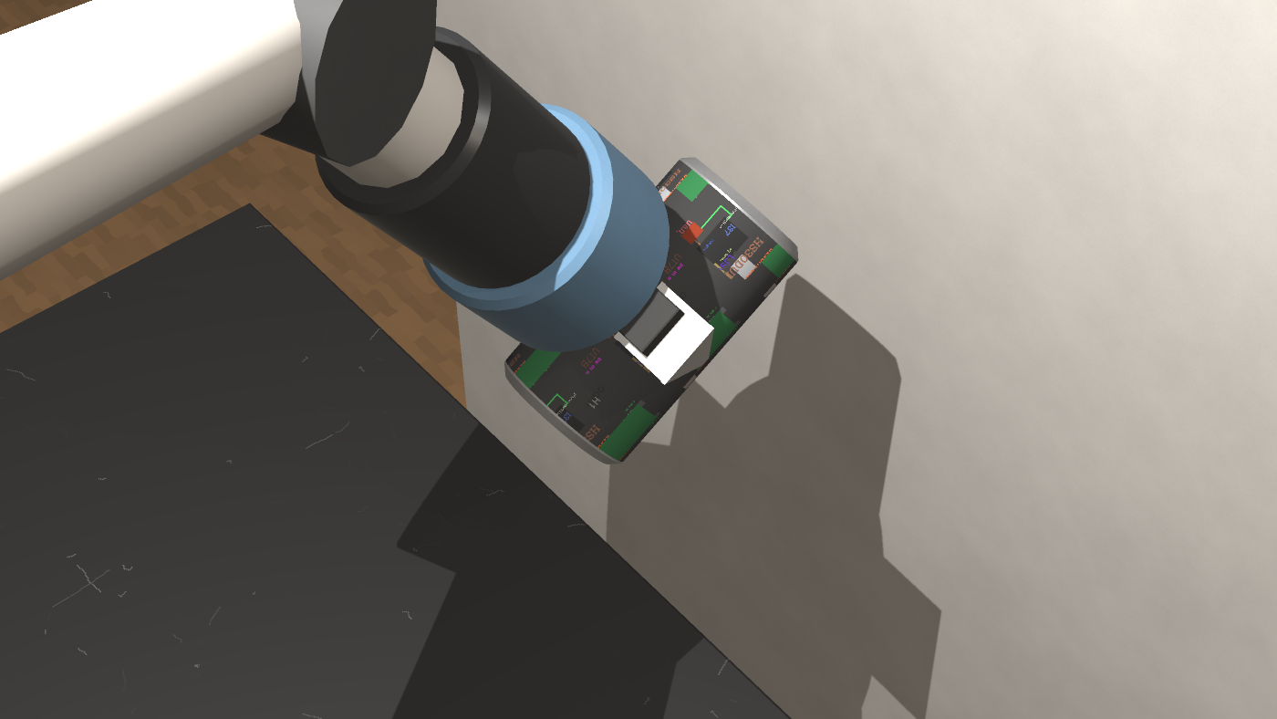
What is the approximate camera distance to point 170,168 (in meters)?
0.53

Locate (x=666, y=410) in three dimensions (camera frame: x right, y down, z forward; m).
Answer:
(0.012, 0.021, 0.857)

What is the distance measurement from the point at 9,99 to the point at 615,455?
420 mm

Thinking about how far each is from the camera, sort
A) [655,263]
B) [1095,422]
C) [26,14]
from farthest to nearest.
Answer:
1. [26,14]
2. [1095,422]
3. [655,263]

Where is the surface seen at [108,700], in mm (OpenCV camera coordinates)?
(-244, 157, 934)

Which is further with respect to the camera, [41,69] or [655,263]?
[655,263]

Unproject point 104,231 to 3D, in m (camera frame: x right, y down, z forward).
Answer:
(-0.592, -0.142, 2.252)

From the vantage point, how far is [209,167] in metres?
2.32

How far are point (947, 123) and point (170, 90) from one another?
16.57 inches

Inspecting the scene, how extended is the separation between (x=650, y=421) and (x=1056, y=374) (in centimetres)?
18.0

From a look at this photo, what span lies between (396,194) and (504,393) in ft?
2.30

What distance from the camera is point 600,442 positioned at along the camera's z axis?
0.84 m

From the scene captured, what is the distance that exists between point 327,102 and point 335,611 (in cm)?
42.2

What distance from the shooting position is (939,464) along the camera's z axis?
991mm

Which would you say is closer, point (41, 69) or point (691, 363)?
point (41, 69)

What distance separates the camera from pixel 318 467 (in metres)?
1.03

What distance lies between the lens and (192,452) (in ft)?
3.40

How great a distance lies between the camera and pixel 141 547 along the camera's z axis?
994mm

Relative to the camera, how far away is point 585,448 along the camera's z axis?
841mm

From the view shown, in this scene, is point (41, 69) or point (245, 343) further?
point (245, 343)

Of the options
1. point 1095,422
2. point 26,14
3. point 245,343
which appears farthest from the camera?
point 26,14

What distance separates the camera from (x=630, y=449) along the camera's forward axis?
2.810ft

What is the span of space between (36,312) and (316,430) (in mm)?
1223
